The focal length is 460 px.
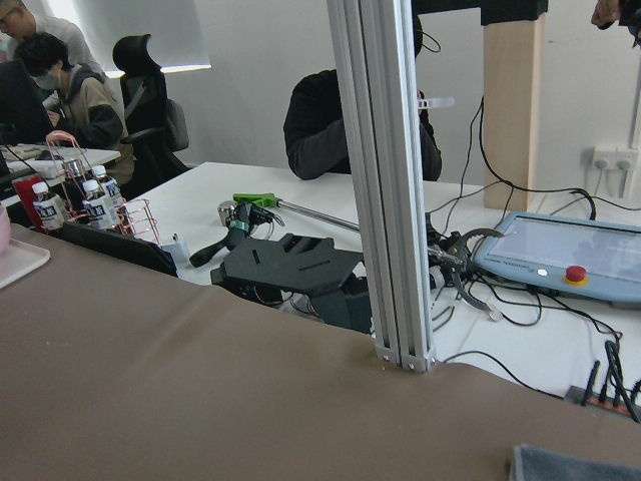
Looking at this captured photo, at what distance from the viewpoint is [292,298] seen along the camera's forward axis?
2.626 feet

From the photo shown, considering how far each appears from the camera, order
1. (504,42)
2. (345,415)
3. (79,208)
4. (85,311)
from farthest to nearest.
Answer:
1. (79,208)
2. (504,42)
3. (85,311)
4. (345,415)

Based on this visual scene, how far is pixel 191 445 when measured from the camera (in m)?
0.52

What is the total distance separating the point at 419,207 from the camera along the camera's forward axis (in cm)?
45.2

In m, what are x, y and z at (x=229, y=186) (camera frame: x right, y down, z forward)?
(-0.295, -0.167, 1.485)

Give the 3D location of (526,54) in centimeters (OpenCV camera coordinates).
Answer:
(38.6, -34.8, 87.2)

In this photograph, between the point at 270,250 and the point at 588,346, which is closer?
the point at 588,346

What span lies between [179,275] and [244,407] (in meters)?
0.56

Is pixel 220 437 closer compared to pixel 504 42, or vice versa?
pixel 220 437

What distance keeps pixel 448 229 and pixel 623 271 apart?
1.145 feet

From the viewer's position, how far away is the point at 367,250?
49.9 cm

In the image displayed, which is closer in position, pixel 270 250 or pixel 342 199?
pixel 270 250

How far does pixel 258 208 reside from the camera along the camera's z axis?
3.489 ft

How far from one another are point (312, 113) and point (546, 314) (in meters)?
0.97

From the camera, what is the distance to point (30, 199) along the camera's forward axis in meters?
1.14

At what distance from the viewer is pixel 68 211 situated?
116.0 centimetres

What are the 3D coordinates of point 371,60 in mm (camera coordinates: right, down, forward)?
(41, -149, 387)

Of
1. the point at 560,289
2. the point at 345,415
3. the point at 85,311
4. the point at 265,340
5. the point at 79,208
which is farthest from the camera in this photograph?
the point at 79,208

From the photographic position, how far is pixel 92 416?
0.58 meters

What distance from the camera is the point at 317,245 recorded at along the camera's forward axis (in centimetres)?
81.8

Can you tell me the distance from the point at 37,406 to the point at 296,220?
2.242 ft

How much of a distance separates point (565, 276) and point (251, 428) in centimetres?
55.7

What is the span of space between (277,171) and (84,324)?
878 mm
